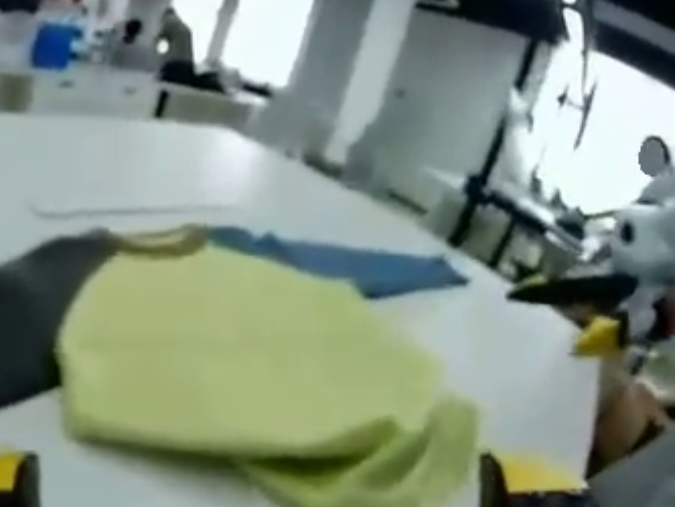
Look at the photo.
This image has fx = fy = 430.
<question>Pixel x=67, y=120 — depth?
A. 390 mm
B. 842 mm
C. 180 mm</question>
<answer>B</answer>
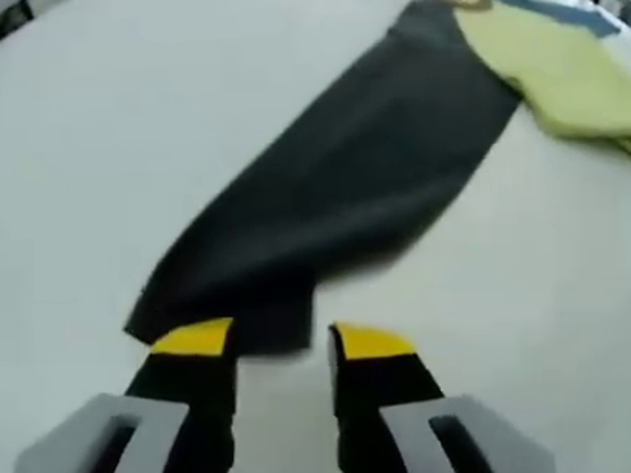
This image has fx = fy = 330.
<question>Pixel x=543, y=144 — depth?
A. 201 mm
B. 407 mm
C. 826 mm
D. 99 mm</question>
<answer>A</answer>
